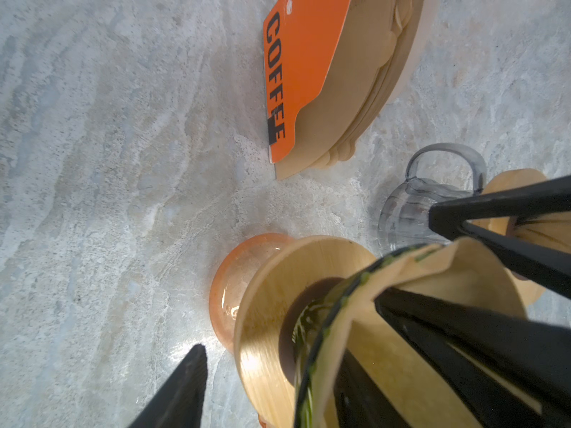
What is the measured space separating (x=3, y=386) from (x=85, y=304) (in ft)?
0.218

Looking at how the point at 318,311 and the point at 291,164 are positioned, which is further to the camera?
the point at 291,164

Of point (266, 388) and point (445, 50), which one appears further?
point (445, 50)

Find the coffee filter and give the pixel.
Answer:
(453, 267)

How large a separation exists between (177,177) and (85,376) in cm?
15.4

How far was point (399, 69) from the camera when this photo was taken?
17.3 cm

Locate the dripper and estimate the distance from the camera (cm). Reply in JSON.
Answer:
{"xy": [265, 292], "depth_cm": 11.6}

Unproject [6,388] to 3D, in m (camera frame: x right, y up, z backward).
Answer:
(-0.188, -0.110, -0.148)

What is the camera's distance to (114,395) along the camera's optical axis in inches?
6.85

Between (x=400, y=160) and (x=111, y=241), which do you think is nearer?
(x=111, y=241)

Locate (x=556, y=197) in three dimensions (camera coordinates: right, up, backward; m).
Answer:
(0.102, 0.006, -0.097)

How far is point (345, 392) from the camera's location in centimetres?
7.6

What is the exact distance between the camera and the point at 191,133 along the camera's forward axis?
0.192m

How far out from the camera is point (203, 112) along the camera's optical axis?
0.196 metres

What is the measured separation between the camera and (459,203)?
0.123 metres

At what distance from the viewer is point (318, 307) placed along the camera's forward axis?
4.67 inches

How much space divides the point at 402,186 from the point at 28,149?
318mm

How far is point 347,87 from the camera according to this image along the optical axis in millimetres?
182

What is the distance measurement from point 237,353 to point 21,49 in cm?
22.3
